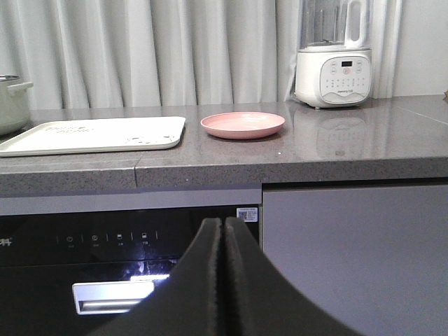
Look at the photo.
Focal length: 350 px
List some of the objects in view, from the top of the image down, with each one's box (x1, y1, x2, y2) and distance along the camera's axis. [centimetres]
white blender: [295, 0, 372, 108]; 96.9 cm
pink bowl: [201, 112, 285, 139]; 85.2 cm
white cutting board: [0, 116, 186, 157]; 87.5 cm
black built-in oven: [0, 204, 259, 335]; 70.6 cm

